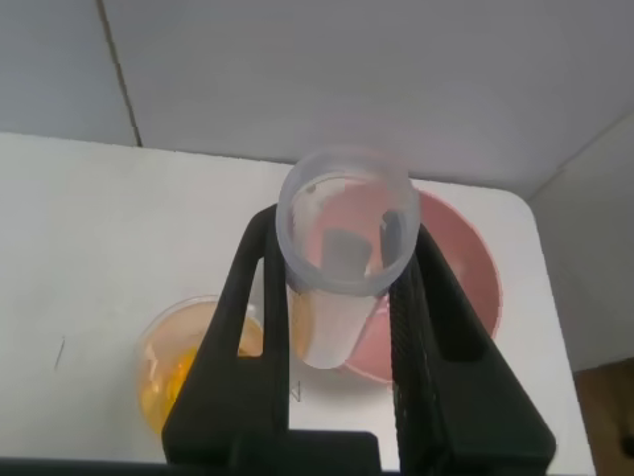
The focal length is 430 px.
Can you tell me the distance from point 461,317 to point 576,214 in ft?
1.511

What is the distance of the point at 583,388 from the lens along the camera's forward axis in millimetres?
1128

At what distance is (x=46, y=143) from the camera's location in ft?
1.241

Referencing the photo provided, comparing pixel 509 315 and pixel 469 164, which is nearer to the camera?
pixel 509 315

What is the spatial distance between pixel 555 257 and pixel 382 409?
0.353m

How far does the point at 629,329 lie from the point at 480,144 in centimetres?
50.7

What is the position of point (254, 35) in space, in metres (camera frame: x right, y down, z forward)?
(-0.043, -0.137, 0.289)

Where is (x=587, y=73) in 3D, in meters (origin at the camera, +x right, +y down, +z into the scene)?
(0.197, -0.120, 0.319)

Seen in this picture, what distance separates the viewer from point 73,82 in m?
0.325

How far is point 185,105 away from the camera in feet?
1.140

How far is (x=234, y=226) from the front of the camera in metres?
0.373

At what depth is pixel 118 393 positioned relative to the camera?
0.296 metres

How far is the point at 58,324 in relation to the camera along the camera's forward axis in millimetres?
310

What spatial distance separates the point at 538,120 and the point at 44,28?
38.1 centimetres

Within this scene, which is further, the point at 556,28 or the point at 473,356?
the point at 556,28

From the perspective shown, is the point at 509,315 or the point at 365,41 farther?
the point at 509,315

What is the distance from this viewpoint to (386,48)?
299 mm

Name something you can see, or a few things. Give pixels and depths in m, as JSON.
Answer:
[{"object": "pink bowl", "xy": [470, 270], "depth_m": 0.322}]
